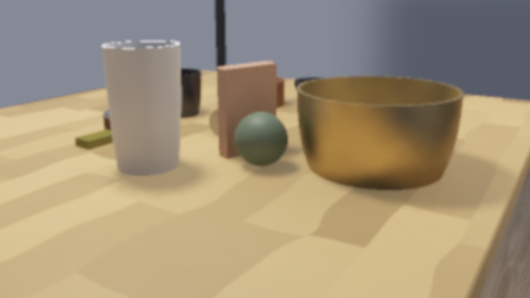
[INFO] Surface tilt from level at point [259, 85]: 90°
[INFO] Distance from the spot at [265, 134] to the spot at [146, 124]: 14 cm
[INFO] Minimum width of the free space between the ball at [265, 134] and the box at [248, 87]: 1 cm
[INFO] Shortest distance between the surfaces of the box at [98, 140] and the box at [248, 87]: 17 cm
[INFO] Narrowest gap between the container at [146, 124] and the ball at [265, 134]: 7 cm
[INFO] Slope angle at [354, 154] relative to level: 81°
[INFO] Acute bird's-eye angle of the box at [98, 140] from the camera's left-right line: 54°
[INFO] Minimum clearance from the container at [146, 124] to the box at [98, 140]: 8 cm
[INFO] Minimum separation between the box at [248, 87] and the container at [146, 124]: 5 cm
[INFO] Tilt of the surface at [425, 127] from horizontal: 87°
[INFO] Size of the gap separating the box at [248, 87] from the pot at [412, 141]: 5 cm
